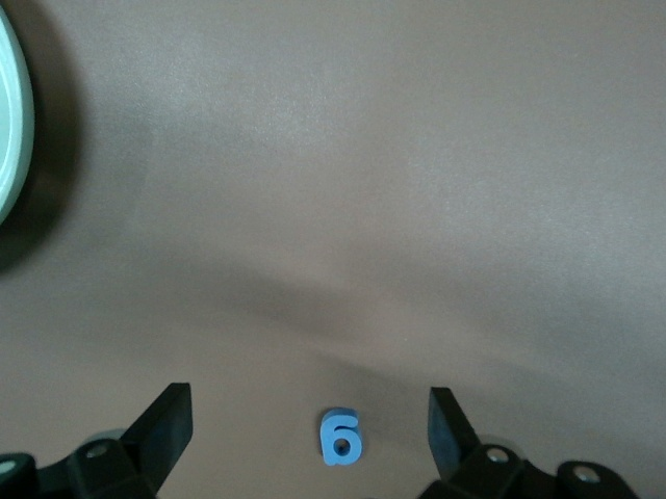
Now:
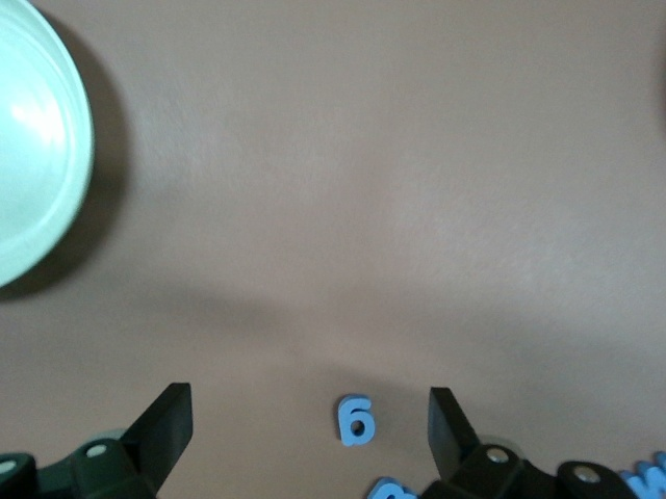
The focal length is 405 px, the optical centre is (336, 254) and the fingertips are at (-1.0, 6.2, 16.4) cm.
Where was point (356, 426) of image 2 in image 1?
[341, 444]
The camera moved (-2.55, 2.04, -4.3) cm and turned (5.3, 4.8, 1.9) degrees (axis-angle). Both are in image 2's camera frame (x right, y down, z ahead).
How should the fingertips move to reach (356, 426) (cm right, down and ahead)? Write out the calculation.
Same point in image 1: (341, 444)
Lens distortion: small
With the camera's turn undone = (341, 444) rotated by (-5.3, -4.8, -1.9) degrees = (314, 493)
Shift in y = 493 - 426 = 67 px
Pixels from centre = 493 - 254 = 239 px
Depth = (focal length * move down - pixels from centre * move ahead) / shift = (405 * 2.04 - 239 * (-4.3)) / 67 = (826.2 - (-1027.7)) / 67 = 1853.9 / 67 = 27.7 cm
Right of the camera ~ 1.4 cm
Down from the camera ~ 12.0 cm
From the fingertips = (right, down, depth) - fingertips = (1.4, 12.0, 27.7) - (-1.0, 6.2, 16.4) = (2.4, 5.8, 11.3) cm
Would closing now pinch that exact spot? no
